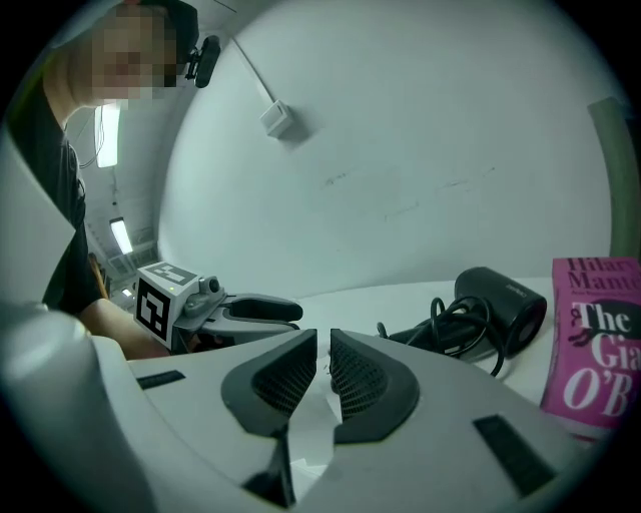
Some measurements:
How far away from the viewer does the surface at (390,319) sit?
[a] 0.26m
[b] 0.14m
a
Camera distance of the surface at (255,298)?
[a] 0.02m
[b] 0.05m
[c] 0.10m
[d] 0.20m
d
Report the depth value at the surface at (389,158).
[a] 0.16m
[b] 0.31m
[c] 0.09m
b
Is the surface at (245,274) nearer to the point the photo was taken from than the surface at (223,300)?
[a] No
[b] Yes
a
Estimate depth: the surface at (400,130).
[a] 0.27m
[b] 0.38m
a
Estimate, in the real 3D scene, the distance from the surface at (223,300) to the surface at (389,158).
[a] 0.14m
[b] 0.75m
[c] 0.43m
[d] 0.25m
c
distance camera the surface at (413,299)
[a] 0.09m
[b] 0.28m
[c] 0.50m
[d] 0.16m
b
